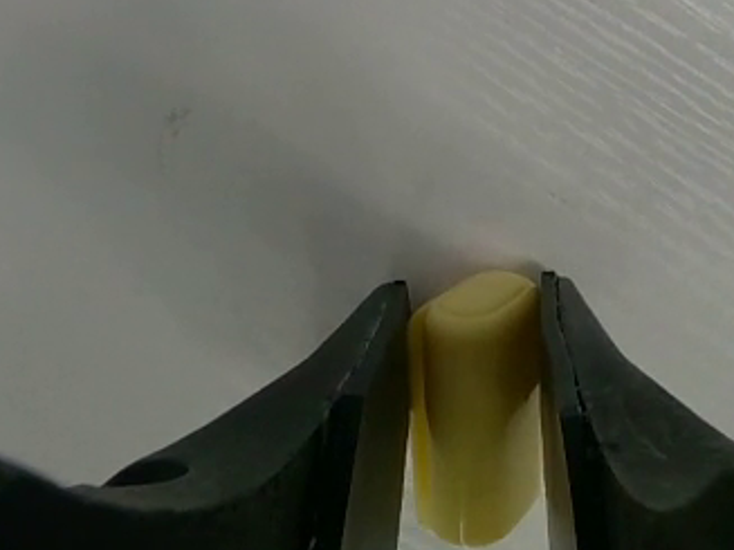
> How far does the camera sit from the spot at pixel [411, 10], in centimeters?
Roughly 13.5 cm from the viewpoint.
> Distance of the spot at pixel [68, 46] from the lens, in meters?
Its depth is about 0.143 m.
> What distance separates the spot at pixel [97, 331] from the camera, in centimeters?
Depth: 16.1 cm.
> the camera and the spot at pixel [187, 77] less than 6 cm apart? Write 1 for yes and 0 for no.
0
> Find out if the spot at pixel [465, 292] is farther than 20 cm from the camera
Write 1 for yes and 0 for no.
0
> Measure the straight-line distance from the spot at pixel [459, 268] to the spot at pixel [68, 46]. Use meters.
Estimated: 0.071 m.
